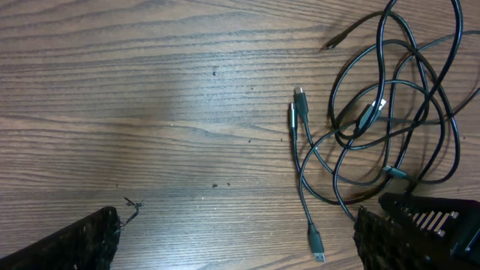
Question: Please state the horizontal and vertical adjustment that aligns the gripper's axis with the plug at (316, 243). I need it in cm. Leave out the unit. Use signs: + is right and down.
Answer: 9.6, 18.6

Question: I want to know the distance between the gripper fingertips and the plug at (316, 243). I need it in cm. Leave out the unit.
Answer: 25.5

